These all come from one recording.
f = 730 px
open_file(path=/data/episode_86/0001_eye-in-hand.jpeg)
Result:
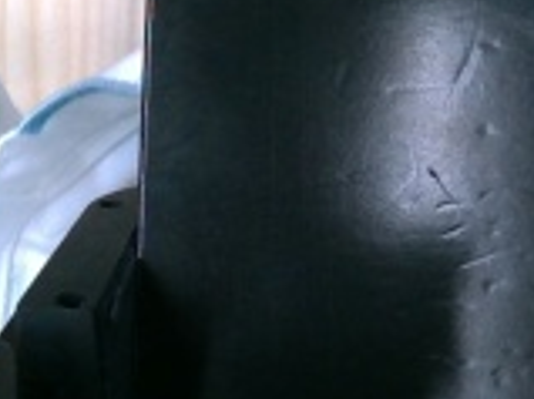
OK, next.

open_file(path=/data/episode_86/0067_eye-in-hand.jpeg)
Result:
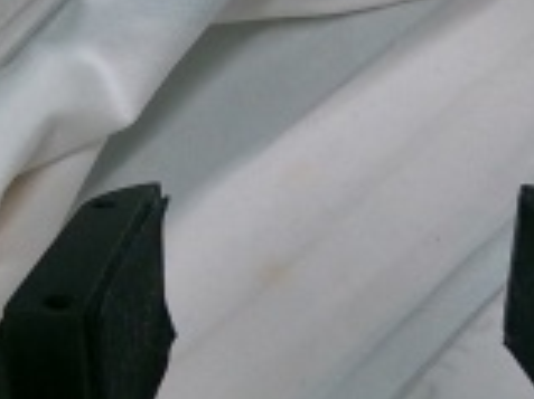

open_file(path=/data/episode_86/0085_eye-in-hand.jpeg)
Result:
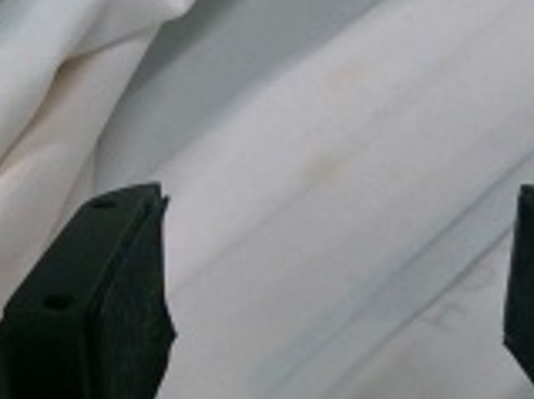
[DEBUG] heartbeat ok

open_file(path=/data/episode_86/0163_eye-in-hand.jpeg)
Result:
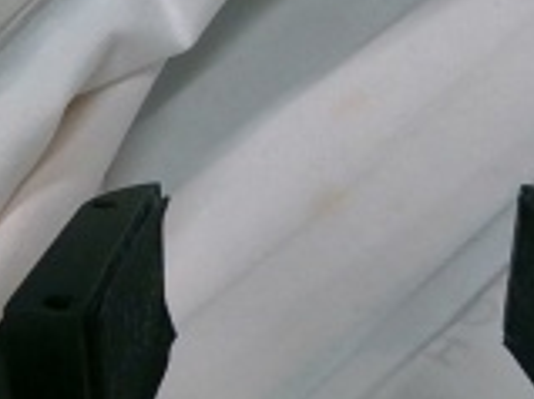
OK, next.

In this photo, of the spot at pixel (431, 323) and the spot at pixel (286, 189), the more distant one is the spot at pixel (286, 189).
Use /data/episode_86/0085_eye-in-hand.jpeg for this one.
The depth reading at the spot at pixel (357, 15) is 9 inches.
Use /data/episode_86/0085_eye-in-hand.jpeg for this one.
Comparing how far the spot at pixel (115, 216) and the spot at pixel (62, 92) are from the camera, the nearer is the spot at pixel (115, 216).
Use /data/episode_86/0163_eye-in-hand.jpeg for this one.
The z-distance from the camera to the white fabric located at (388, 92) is 9 inches.
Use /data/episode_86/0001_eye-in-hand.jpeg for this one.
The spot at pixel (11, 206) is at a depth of 8 inches.
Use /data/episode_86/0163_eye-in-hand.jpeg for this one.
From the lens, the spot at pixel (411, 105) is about 8 inches away.
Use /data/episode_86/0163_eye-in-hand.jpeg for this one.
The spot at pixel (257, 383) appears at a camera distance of 7 inches.
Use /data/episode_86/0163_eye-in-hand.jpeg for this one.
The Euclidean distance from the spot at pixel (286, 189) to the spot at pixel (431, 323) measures 2 inches.
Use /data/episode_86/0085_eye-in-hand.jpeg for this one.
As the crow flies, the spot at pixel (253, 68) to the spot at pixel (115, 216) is 5 inches.
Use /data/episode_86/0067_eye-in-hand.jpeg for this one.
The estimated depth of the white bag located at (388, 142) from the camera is 9 inches.
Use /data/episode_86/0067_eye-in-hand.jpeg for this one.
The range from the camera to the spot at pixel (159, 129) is 9 inches.
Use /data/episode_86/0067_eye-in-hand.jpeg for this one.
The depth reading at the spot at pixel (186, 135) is 9 inches.
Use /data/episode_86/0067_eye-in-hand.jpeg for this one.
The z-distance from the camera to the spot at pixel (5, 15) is 8 inches.
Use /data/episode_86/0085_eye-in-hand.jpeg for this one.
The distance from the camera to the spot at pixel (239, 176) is 8 inches.
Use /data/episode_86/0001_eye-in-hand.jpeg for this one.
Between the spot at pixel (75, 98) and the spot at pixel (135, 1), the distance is 5 inches.
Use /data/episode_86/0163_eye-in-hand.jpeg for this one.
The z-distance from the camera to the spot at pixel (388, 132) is 8 inches.
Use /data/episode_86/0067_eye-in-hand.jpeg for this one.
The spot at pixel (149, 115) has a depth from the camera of 10 inches.
